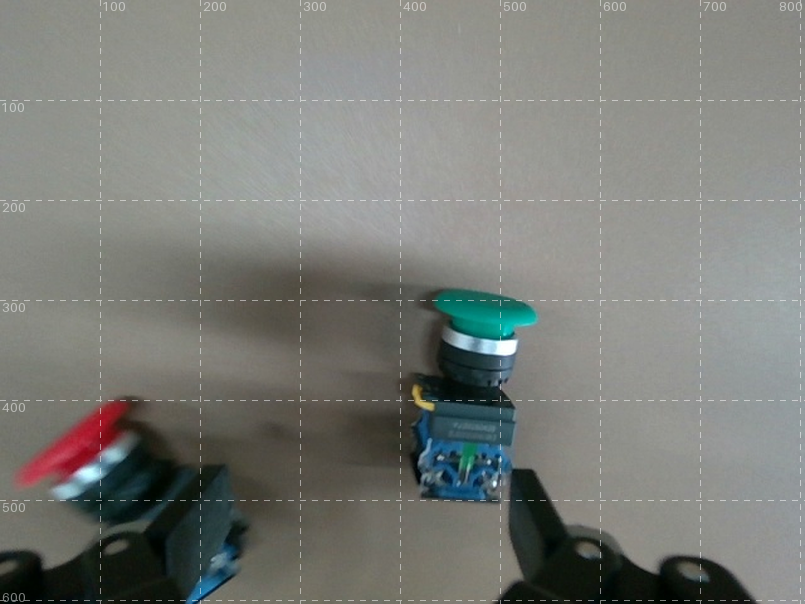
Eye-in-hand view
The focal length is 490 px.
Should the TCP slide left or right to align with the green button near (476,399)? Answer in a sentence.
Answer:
To grasp the green button near (476,399), the jaws have to slide right.
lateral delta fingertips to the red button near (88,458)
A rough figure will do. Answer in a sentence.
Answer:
Relative to the jaws, the side-to-side position of the red button near (88,458) is 10 cm to the left.
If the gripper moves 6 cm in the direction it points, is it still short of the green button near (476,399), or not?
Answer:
No.
